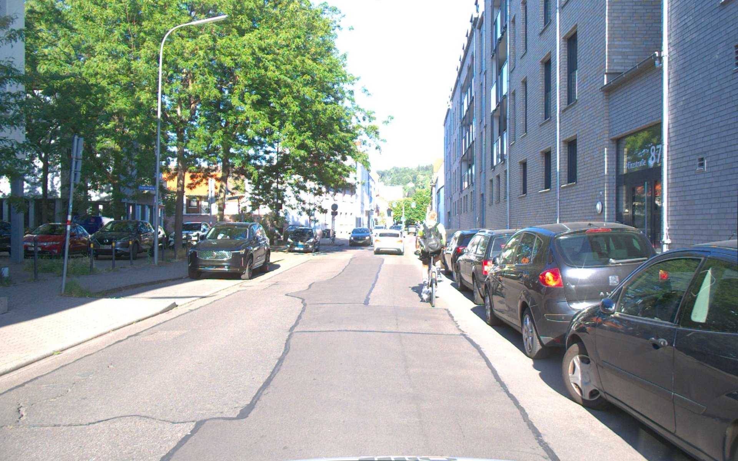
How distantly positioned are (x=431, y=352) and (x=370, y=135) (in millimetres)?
26430

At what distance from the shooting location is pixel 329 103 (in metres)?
32.3

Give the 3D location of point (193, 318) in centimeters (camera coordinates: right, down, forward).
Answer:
(-321, 154, 1099)

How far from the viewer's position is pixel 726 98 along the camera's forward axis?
378 inches

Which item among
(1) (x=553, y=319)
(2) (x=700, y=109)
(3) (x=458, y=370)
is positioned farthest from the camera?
(2) (x=700, y=109)

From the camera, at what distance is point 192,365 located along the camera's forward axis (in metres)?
7.05

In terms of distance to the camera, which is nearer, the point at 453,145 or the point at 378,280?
the point at 378,280

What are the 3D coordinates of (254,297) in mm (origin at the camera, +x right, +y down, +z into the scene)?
(-2742, 1544, 14102)

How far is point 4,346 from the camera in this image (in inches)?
322

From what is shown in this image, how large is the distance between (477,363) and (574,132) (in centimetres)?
1162

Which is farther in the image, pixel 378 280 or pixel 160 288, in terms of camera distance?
pixel 378 280

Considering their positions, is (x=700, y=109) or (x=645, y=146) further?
(x=645, y=146)

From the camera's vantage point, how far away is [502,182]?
93.3 ft

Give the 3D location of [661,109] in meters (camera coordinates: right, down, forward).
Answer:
(5.55, -2.16, 12.01)

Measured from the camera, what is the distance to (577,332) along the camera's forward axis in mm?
5822

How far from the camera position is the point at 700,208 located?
34.0 ft

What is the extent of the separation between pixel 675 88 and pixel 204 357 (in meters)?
9.27

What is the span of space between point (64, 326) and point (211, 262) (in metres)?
9.37

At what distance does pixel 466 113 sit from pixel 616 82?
34885 mm

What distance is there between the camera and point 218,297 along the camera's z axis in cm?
1449

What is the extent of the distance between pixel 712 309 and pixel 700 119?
25.5 feet

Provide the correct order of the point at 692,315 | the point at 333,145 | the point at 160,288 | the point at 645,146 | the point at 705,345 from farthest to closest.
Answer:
the point at 333,145 → the point at 160,288 → the point at 645,146 → the point at 692,315 → the point at 705,345

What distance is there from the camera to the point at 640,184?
44.0 ft
